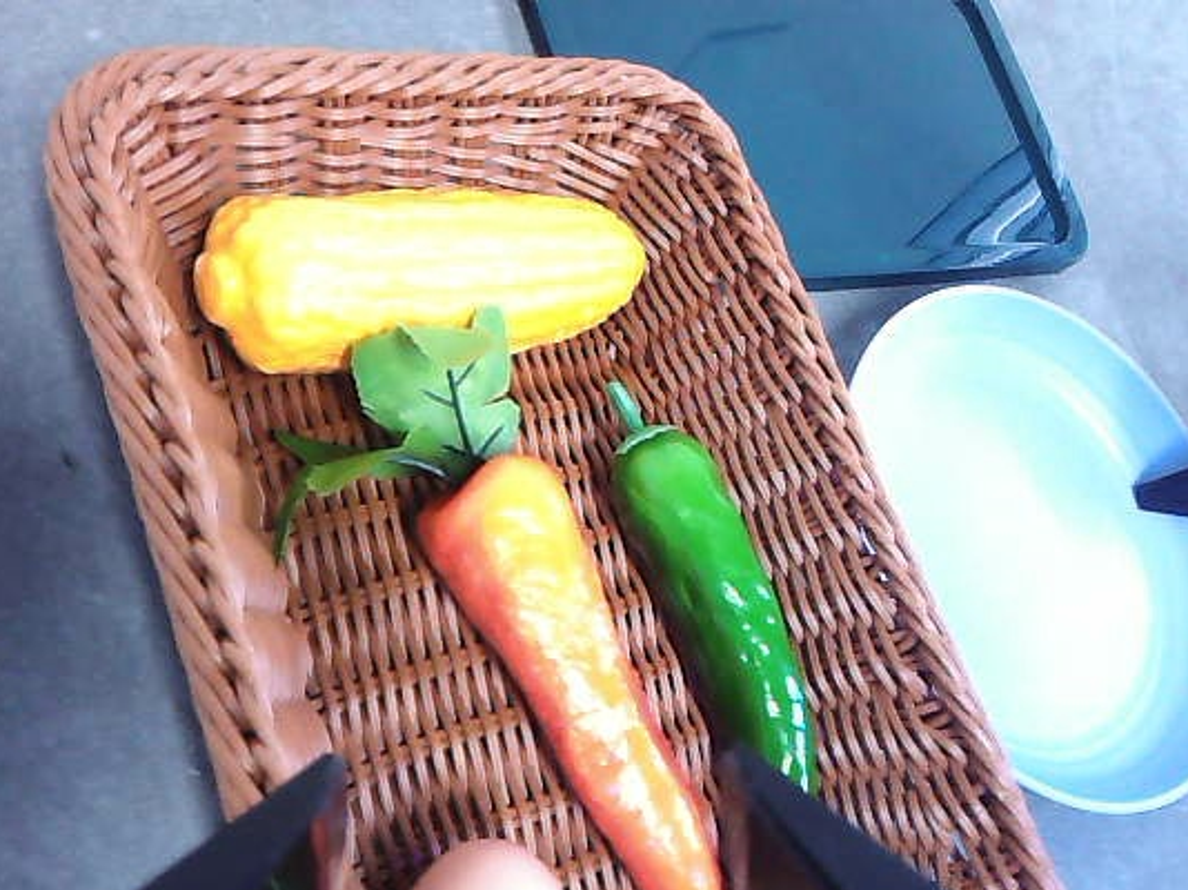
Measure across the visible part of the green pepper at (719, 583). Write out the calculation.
True size ~ 3.1 cm
Endpoints: (665, 608), (762, 564)
Apparent size = sqrt((762 - 665)**2 + (608 - 564)**2) = 107 px
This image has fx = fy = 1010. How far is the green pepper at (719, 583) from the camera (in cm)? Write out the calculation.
Distance from the camera = focal length * true size / apparent size = 1010 * 3.1 / 107 = 29.3 cm
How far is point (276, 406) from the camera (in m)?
0.279
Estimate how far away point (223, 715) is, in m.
0.198
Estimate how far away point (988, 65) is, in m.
0.498
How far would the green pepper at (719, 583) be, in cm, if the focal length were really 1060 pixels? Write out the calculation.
Distance from the camera = focal length * true size / apparent size = 1060 * 3.1 / 107 = 30.7 cm
